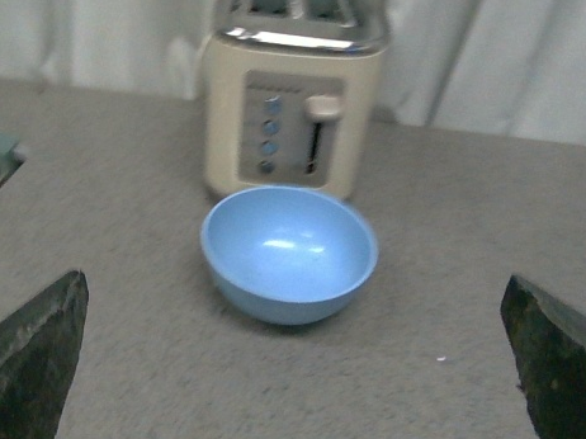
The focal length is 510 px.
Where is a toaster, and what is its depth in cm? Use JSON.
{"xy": [294, 47], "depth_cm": 41.1}
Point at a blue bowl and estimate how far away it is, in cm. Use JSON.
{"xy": [291, 253], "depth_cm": 45.7}
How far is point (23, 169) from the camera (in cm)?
56.1
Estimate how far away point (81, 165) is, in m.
0.57
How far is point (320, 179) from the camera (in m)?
0.48
